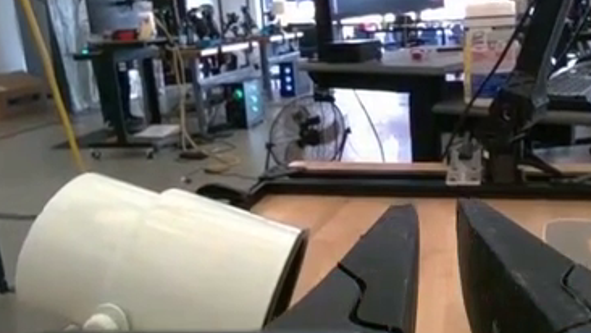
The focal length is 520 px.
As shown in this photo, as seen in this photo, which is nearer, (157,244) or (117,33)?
(157,244)

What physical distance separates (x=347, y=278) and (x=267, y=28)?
5.009 meters

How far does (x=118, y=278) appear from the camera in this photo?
32.7cm

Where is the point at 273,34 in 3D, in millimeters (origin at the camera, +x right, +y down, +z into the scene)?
(-193, -1230, 4900)

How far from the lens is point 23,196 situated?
144.74 inches

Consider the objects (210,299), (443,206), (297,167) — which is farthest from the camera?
(297,167)

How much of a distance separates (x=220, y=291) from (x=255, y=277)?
0.021m

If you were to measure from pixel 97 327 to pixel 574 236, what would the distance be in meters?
0.366

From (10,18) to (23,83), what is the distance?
75.8 cm

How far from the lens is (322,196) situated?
83.6cm

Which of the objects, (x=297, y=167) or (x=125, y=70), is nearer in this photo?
(x=297, y=167)

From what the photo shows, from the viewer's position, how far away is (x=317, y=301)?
6.6 centimetres

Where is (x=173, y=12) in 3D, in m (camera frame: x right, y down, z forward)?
(-1.003, -1.297, 4.508)

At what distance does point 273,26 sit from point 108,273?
4774 mm

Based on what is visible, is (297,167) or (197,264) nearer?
(197,264)

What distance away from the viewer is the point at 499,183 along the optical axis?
0.742m

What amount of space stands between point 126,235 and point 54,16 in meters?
5.502

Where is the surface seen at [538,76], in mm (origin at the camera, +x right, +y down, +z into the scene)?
(322, -118, 648)

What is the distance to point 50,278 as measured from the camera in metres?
0.336

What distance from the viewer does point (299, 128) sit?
140.65 inches

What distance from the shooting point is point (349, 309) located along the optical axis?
0.208 ft

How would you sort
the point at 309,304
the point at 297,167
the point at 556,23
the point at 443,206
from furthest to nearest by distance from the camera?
the point at 297,167 → the point at 443,206 → the point at 556,23 → the point at 309,304

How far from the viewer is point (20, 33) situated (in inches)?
229.52
